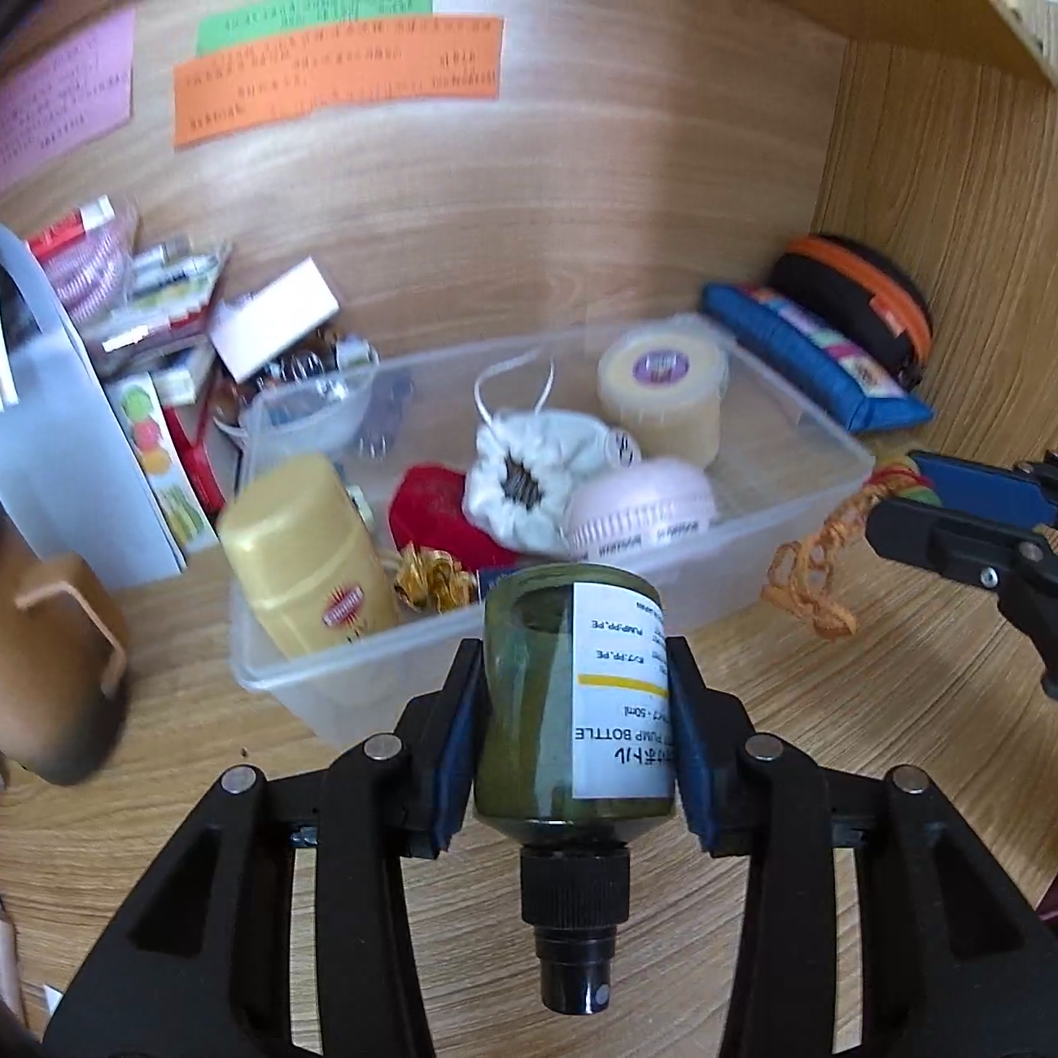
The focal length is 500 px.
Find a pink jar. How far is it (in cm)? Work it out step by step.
Location: (642, 513)
Endpoints: (562, 529), (710, 486)
Apparent size = √((710 − 562)² + (529 − 486)²) = 154 px
Actual size ≈ 5.7 cm
Distance from the camera = focal length × actual size ÷ apparent size = 500 × 5.7 ÷ 154 = 18.5 cm
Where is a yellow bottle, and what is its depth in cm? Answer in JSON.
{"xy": [308, 562], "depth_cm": 12.4}
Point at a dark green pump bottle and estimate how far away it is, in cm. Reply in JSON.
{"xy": [577, 701], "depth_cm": 8.6}
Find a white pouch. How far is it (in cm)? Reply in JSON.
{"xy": [536, 481], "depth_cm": 21.8}
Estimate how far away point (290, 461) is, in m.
0.125
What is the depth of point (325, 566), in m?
0.130
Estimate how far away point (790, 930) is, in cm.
4.0
